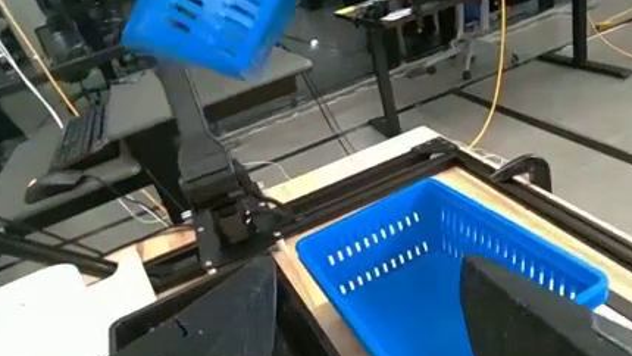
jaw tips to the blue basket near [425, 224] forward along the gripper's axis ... 23.6 centimetres
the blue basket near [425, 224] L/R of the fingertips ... right
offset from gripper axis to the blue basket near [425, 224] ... 6.3 centimetres right, 9.4 centimetres down
